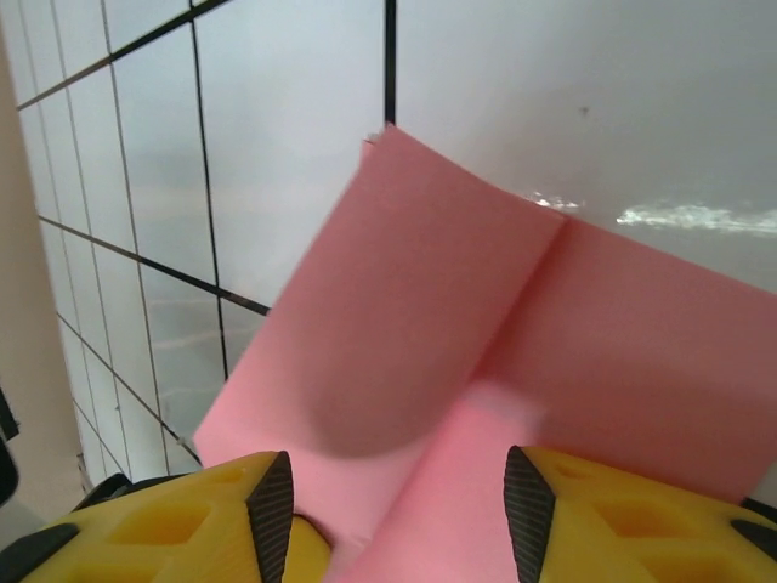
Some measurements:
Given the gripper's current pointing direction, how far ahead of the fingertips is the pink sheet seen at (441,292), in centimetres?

1.5 centimetres.

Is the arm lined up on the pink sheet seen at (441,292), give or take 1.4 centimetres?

No.

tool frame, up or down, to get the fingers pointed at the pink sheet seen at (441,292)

Up.

